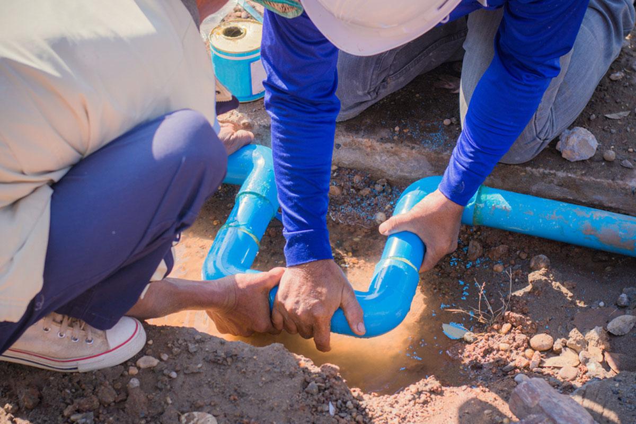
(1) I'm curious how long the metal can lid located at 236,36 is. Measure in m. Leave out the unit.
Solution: 0.09
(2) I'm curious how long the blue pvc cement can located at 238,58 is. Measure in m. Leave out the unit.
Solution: 0.14
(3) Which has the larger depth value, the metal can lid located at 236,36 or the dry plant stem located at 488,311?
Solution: metal can lid
